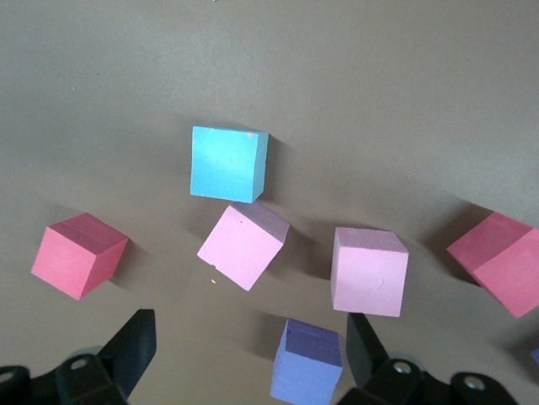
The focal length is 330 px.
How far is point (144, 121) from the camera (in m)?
0.35
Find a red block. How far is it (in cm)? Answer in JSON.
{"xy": [498, 252], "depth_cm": 27.2}
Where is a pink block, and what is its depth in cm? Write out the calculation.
Position in the image: (81, 249)
Edge pixels: (44, 234), (112, 274)
Span in the image = √((112 − 44)² + (274 − 234)²) = 79 px
Real span ≈ 8.4 cm
Distance = focal length × real span / span in the image = 330 × 8.4 / 79 = 35.1 cm
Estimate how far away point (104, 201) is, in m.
0.38
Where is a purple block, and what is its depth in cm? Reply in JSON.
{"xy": [369, 256], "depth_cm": 28.8}
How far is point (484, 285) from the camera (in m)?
0.28
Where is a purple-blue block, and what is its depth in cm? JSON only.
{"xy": [307, 369], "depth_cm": 32.1}
